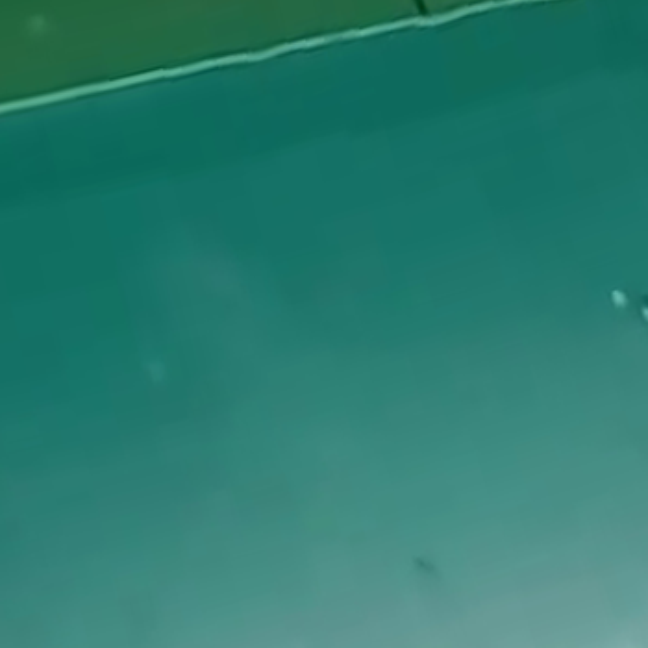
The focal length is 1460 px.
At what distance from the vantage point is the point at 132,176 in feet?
1.633

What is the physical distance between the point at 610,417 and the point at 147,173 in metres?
0.175

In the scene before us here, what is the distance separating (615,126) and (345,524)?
17.0 cm

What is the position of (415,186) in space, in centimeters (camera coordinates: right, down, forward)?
(3.1, -4.7, 49.7)

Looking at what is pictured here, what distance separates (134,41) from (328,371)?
0.249 m

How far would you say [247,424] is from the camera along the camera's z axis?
0.466m

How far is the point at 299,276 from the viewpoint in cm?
48.4

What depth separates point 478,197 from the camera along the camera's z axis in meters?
0.497

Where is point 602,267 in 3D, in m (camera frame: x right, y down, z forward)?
(0.092, -0.019, 0.487)

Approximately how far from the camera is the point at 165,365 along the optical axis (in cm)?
47.5

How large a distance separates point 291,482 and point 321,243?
0.270ft

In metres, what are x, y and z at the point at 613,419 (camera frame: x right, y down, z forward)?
(0.092, 0.030, 0.466)

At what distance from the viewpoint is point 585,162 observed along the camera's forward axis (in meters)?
0.500

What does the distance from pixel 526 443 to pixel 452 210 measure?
0.282 feet

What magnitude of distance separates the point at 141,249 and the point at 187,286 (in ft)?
0.070

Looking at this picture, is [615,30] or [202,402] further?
[615,30]

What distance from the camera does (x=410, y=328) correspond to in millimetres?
477

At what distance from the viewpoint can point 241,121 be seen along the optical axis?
1.650ft

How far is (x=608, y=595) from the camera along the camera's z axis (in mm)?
443

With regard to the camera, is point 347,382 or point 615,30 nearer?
point 347,382
